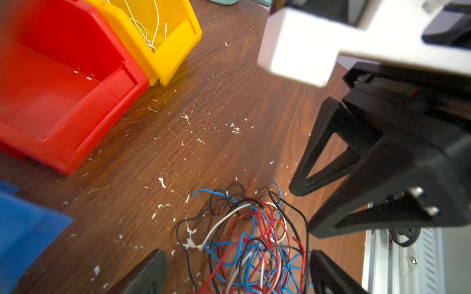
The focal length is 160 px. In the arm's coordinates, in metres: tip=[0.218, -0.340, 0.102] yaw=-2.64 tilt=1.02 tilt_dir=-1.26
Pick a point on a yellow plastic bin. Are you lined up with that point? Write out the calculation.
Yellow plastic bin: pixel (159, 61)
Where the gripper would land if it went straight down: (212, 256)
Gap right in the picture ≈ -0.082 m
Gap up in the picture ≈ 0.182 m
Picture right, in the arm's axes = (cos(yaw), sin(yaw)) = (cos(-2.64), sin(-2.64)) = (-0.877, -0.481)
Picture up, in the arm's axes = (-sin(yaw), cos(yaw)) = (0.481, -0.877)
Move = gap right × picture right + gap up × picture up = -0.082 × (-0.877, -0.481) + 0.182 × (0.481, -0.877) = (0.159, -0.120) m
Goal = tip + move = (0.218, -0.340) + (0.159, -0.120) = (0.377, -0.460) m
Distance to move = √(0.159² + (-0.120)²) = 0.199 m
Lined up (within 0.02 m)? 0.199 ≥ 0.02, so no
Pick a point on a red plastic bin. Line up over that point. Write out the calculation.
Red plastic bin: pixel (72, 78)
Where the gripper would land if it went straight down: (212, 256)
Gap right in the picture ≈ -0.179 m
Gap up in the picture ≈ 0.173 m
Picture right, in the arm's axes = (cos(yaw), sin(yaw)) = (cos(-2.64), sin(-2.64)) = (-0.877, -0.481)
Picture up, in the arm's axes = (-sin(yaw), cos(yaw)) = (0.481, -0.877)
Move = gap right × picture right + gap up × picture up = -0.179 × (-0.877, -0.481) + 0.173 × (0.481, -0.877) = (0.240, -0.066) m
Goal = tip + move = (0.218, -0.340) + (0.240, -0.066) = (0.458, -0.406) m
Distance to move = √(0.240² + (-0.066)²) = 0.249 m
Already lined up (within 0.02 m)? 0.249 ≥ 0.02, so no
